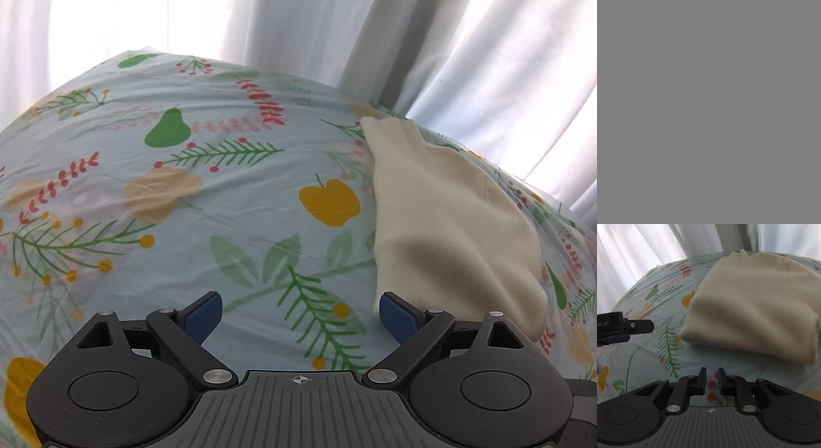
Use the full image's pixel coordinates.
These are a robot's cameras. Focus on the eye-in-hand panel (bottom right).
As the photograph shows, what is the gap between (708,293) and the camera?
18.9 cm

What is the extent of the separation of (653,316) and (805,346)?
12.78 inches

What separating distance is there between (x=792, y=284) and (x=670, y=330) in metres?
0.23

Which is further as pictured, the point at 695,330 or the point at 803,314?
the point at 695,330

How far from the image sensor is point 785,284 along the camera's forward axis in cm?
15.4

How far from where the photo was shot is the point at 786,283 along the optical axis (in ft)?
0.51

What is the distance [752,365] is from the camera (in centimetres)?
15.7

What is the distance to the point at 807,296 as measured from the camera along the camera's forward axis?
128 millimetres

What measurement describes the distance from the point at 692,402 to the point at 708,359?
6.4 centimetres

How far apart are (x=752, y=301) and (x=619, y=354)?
32.8 cm

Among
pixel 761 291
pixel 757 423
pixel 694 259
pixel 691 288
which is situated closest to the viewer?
pixel 757 423

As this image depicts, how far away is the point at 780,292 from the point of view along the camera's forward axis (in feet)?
0.49

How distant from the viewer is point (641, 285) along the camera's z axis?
52.1cm

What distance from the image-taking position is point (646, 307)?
1.168ft

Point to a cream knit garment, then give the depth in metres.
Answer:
(758, 306), 0.148 metres

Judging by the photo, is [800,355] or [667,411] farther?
[800,355]

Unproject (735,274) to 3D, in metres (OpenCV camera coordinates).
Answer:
(0.046, -0.110, 0.208)

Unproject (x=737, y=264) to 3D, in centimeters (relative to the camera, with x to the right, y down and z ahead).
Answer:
(6.2, -16.1, 25.5)
